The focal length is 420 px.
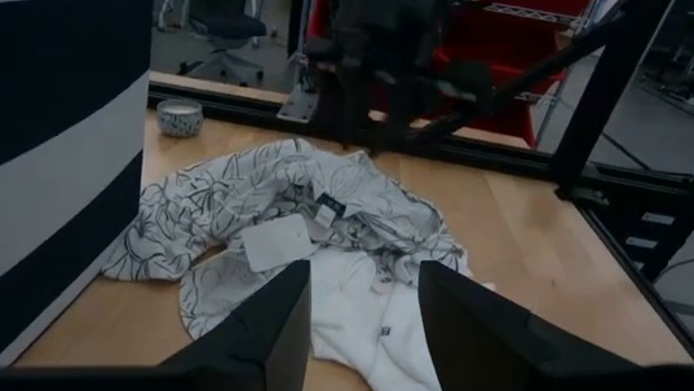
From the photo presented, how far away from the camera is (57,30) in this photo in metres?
0.186

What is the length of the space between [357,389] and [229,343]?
0.796 feet

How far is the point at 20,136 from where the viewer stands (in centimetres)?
18.2

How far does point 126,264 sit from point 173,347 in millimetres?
91

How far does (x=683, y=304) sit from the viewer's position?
1869 millimetres

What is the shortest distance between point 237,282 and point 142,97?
0.154m

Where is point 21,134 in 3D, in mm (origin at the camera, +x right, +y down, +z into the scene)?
(-148, -28, 183)

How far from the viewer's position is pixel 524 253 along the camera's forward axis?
460 millimetres

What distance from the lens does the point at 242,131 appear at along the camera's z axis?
61.6cm

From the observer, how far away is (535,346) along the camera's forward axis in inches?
2.52

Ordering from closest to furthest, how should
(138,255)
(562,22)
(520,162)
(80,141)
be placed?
(80,141) → (138,255) → (520,162) → (562,22)

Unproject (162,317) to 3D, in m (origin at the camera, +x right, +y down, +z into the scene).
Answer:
(-0.136, 0.090, 0.300)

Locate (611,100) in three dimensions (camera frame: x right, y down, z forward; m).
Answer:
(0.357, -0.128, 0.580)

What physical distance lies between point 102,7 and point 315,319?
9.25 inches

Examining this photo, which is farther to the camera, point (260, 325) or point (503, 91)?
point (503, 91)

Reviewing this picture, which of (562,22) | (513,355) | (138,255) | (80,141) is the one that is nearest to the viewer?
(513,355)

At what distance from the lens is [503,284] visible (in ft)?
1.329

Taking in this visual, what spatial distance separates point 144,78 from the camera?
11.74 inches

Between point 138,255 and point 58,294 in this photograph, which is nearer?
point 58,294

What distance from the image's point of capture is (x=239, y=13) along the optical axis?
3.456 m

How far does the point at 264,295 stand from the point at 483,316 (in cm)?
4.1

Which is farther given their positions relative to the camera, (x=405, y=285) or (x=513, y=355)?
(x=405, y=285)

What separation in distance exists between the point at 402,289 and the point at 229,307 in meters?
0.140
